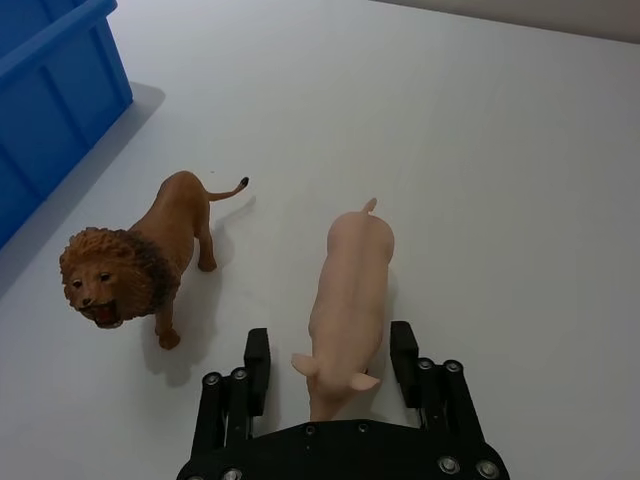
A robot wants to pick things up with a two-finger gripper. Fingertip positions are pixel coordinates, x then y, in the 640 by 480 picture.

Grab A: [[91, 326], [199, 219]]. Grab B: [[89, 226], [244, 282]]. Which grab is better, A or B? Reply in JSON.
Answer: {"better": "B", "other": "slips"}

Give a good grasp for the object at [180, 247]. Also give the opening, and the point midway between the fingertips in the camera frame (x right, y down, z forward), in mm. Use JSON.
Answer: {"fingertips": [[70, 343], [220, 183]], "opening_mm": 90, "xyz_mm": [-66, 4, 161]}

